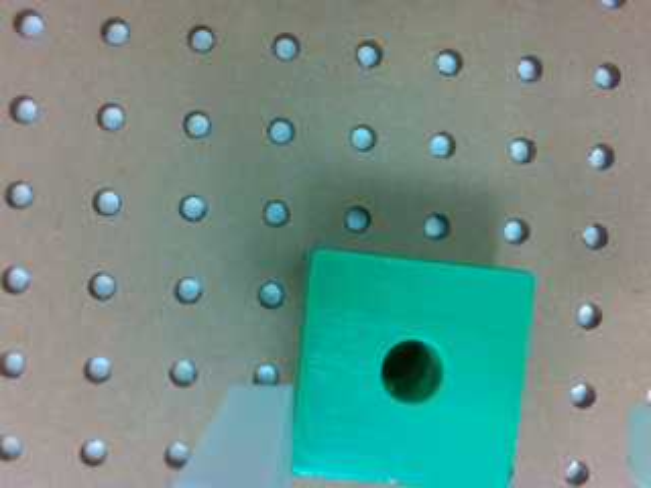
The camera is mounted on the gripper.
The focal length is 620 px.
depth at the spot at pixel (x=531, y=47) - 195 mm
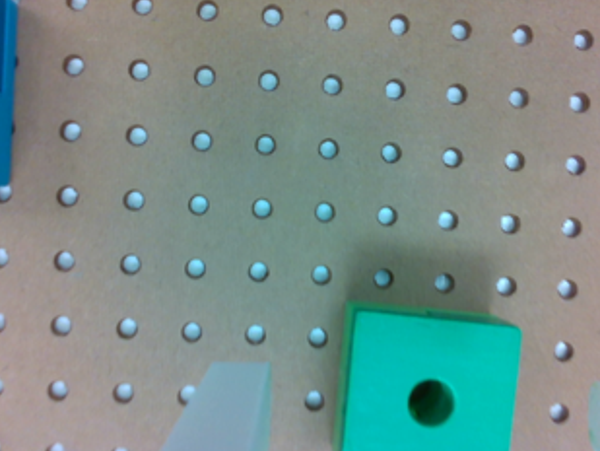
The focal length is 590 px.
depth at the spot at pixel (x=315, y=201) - 239 mm
